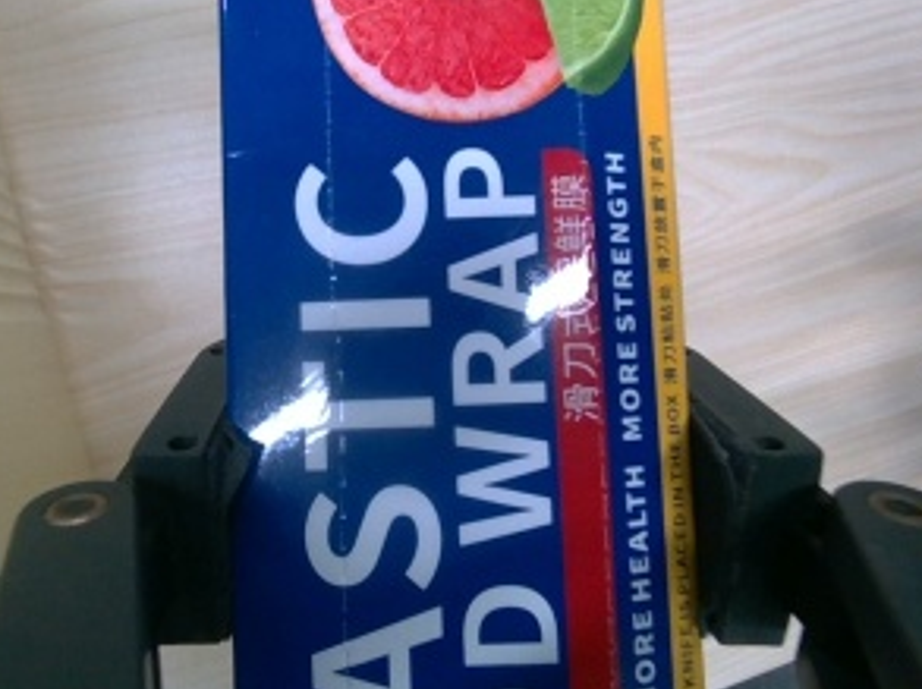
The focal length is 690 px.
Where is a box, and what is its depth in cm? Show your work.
Position in the image: (454, 341)
Endpoints: (227, 344), (680, 332)
Size in the image = √((680 - 227)² + (344 - 332)²) = 453 px
Real size ≈ 5.4 cm
Depth = focal length × real size / size in the image = 690 × 5.4 / 453 = 8.2 cm
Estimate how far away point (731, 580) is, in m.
0.075
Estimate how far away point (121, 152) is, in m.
0.264
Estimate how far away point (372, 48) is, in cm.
8.4
